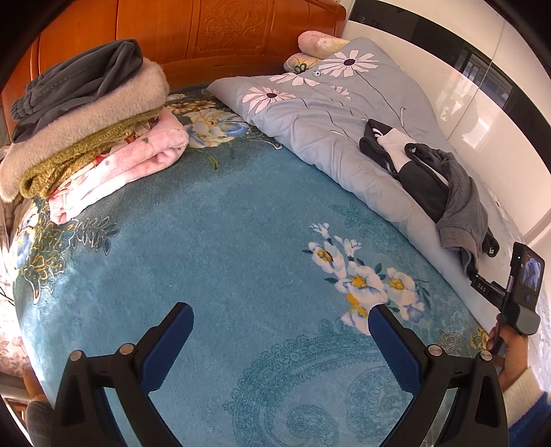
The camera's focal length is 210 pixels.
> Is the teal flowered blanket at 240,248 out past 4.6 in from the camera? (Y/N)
Y.
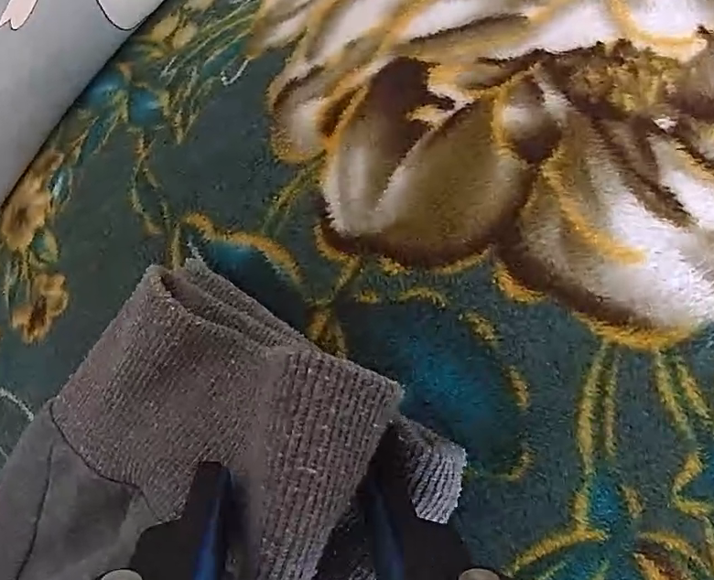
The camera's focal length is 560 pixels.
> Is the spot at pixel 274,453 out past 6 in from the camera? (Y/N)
N.
